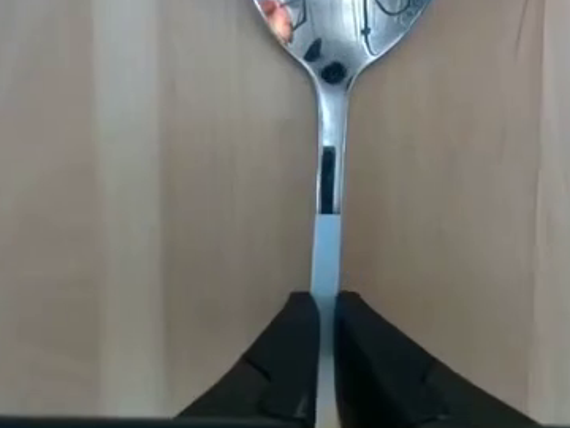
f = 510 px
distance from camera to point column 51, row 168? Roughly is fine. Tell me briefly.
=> About 3 inches from the camera.
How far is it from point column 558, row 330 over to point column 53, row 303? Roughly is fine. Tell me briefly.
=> Best guess: 4 inches.
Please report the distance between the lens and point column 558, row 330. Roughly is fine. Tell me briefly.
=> Approximately 4 inches.
